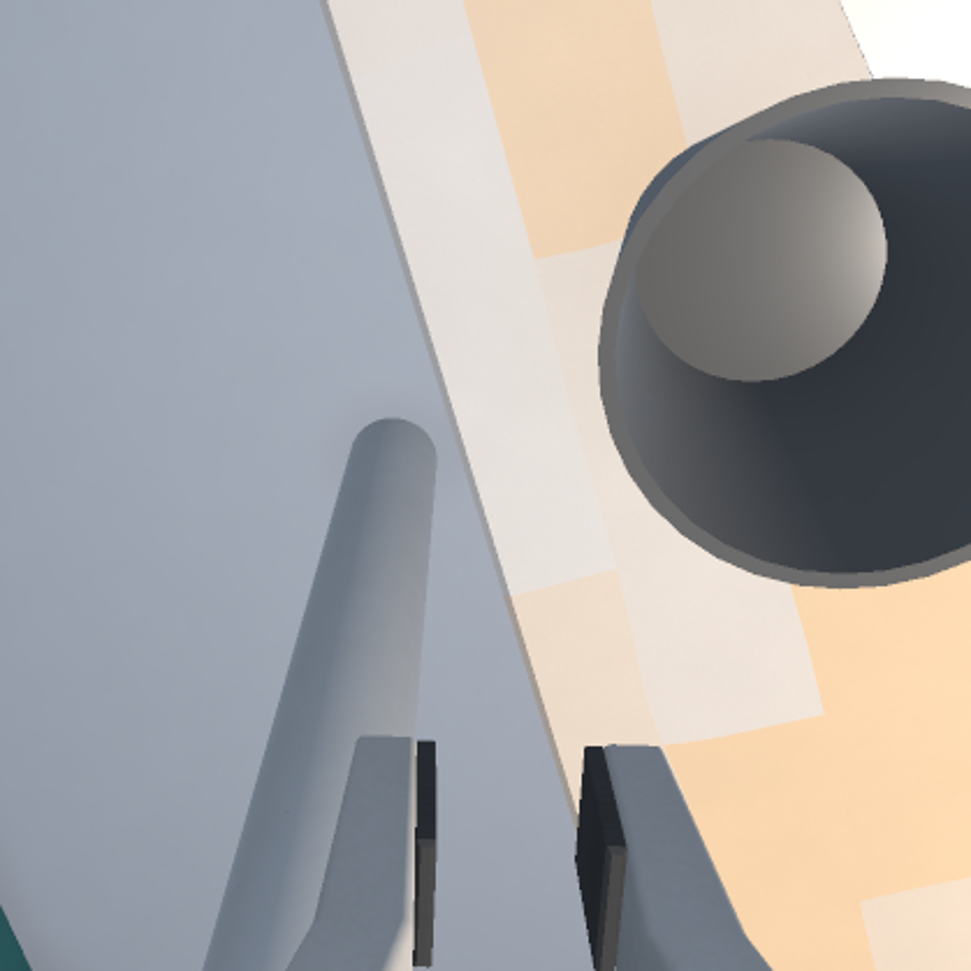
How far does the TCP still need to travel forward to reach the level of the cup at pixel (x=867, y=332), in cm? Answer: approx. 16.1 cm
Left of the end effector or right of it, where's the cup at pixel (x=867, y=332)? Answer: right
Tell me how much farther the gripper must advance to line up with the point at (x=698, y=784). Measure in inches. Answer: approx. 6.7 in
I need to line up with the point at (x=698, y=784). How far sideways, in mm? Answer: right 66 mm
